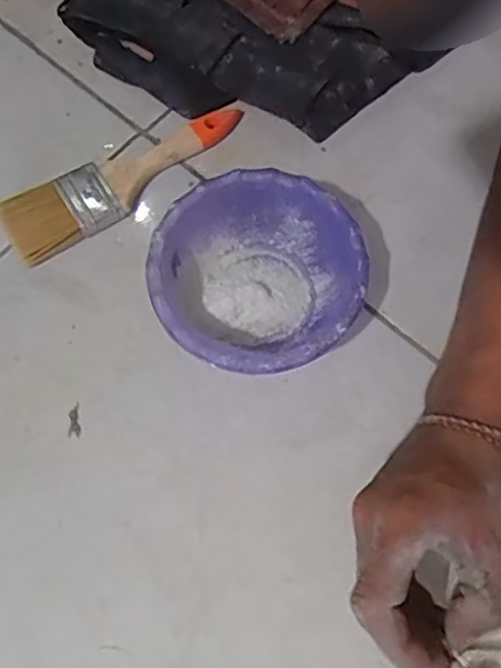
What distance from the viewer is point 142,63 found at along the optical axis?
0.489m

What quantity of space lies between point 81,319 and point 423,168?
265 mm

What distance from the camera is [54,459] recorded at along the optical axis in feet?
1.367

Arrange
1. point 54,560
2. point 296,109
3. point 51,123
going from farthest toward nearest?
point 51,123 > point 296,109 > point 54,560

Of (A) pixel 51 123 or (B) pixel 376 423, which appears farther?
(A) pixel 51 123

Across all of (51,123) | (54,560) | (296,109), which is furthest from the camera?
(51,123)

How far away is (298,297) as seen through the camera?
0.442m

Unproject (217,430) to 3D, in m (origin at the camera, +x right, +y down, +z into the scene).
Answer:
(-0.020, 0.058, 0.423)

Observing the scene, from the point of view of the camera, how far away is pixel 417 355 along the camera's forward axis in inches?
16.78

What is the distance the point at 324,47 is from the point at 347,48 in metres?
0.017

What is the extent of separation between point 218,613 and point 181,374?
0.139 m

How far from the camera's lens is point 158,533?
40.0cm

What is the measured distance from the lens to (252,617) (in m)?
0.385

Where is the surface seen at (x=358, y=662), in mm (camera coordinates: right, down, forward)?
(58, 174, 375)

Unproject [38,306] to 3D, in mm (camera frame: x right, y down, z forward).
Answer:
(-140, -19, 442)

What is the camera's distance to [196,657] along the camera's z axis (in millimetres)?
380

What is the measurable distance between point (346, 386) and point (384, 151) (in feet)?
0.590

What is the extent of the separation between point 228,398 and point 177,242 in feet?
0.342

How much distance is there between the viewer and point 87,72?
20.25 inches

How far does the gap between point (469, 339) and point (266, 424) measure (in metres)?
0.140

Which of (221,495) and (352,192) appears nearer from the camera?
(221,495)

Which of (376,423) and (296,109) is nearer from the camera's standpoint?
(376,423)

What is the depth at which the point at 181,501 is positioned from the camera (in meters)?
0.406
